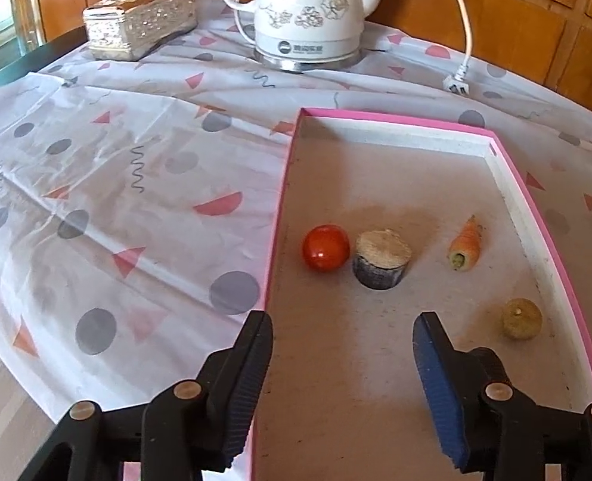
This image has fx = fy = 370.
(1) Which sits in front relative to the camera, the surface at (86, 123) or the surface at (527, 229)?
Solution: the surface at (527, 229)
(2) Guess how far the surface at (437, 191) is from the lens.
Solution: about 28.4 cm
(3) What's the camera depth reading for the surface at (345, 211)?
Solution: about 26.5 cm
(4) How far back from the lens is the surface at (502, 120)?
Solution: about 33.6 cm
